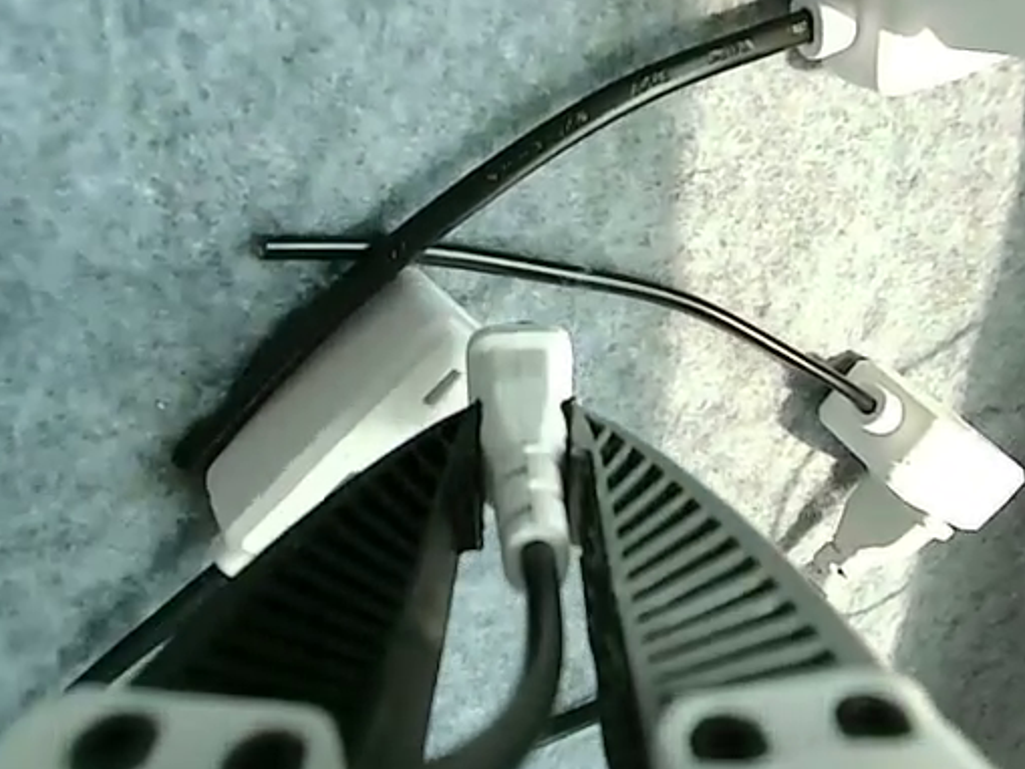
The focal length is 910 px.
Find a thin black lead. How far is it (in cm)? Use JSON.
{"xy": [611, 284], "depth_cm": 16.5}
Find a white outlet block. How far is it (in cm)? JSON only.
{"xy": [319, 431], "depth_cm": 13.9}
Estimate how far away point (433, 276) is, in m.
0.153
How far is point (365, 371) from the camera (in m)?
0.141
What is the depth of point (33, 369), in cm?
13.0
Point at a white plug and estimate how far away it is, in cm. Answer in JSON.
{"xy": [520, 375], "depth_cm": 12.6}
